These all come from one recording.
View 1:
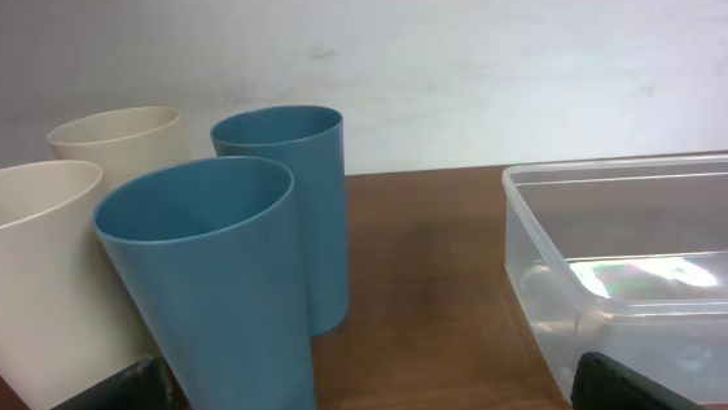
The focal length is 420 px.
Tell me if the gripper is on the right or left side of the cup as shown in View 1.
right

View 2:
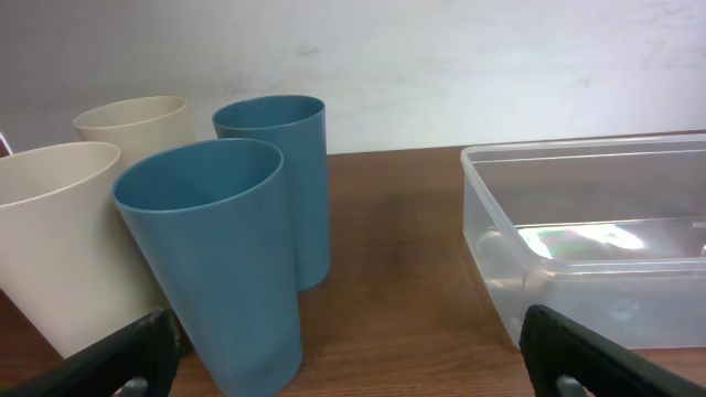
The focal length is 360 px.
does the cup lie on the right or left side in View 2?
left

